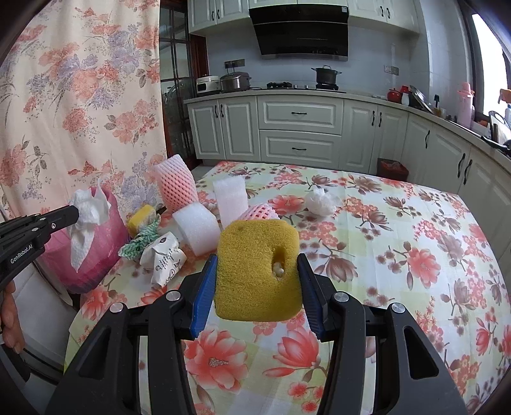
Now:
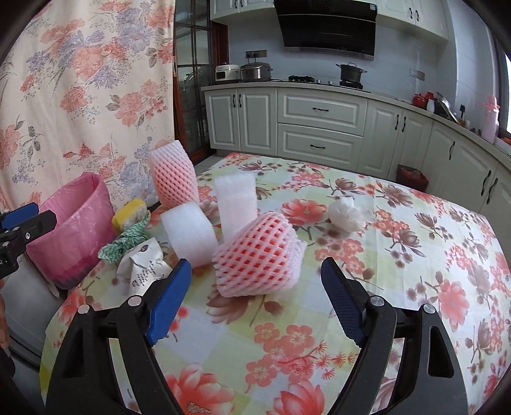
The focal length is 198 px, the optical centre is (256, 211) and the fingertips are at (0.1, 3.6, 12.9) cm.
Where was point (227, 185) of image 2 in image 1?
[223, 187]
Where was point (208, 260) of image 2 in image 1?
[215, 245]
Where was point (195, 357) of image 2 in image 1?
[212, 319]
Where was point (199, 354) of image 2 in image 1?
[214, 316]
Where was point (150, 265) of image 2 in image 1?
[170, 252]
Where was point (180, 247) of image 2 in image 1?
[193, 235]
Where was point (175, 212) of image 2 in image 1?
[184, 211]
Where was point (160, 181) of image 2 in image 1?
[166, 189]
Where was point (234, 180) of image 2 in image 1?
[228, 183]
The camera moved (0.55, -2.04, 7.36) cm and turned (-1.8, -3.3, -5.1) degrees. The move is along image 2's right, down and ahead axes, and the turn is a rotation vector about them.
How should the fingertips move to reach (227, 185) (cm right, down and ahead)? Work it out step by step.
Same point in image 1: (223, 187)
Lens distortion: small
With the camera's turn undone = (223, 187) rotated by (1.8, 3.3, 5.1) degrees = (237, 179)
Shift in x = 237 - 227 = 10 px
Pixels from centre = 237 - 256 = -19 px
Depth = (focal length · move right - pixels from centre · move ahead) / shift = (198 · 0.55 - (-19) · 7.36) / 10 = (108.9 - (-139.84)) / 10 = 248.74 / 10 = 24.9 cm
Right of the camera = (x - centre x) · depth / focal length = (227 - 256) · 24.9 / 198 = -3.6 cm
Down from the camera = (y - centre y) · depth / focal length = (185 - 211) · 24.9 / 198 = -3.3 cm
From the fingertips = (right, down, depth) - fingertips = (-3.6, -3.3, 24.9) - (0.1, 3.6, 12.9) = (-3.7, -6.9, 12.0) cm
Between the fingers? no
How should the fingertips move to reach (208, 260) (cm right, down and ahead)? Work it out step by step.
Same point in image 1: (215, 245)
Lens distortion: small
With the camera's turn undone = (215, 245) rotated by (1.8, 3.3, 5.1) degrees = (224, 235)
Shift in y = 235 - 260 = -25 px
Pixels from centre = 235 - 211 = 24 px
Depth = (focal length · move down - pixels from centre · move ahead) / shift = (198 · (-2.04) - 24 · 7.36) / (-25) = (-403.92 - 176.64) / (-25) = -580.56 / (-25) = 23.2 cm
Right of the camera ≈ -5.9 cm
Down from the camera ≈ 6.1 cm
From the fingertips = (right, down, depth) - fingertips = (-5.9, 6.1, 23.2) - (0.1, 3.6, 12.9) = (-6.0, 2.5, 10.3) cm
Between the fingers? no
